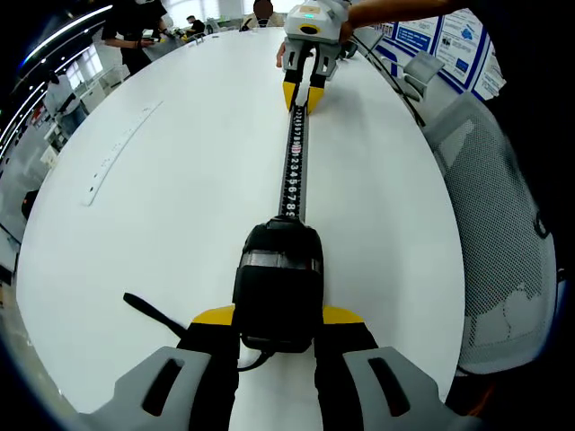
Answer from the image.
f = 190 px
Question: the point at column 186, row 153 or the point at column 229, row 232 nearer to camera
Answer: the point at column 229, row 232

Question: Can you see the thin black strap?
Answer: yes

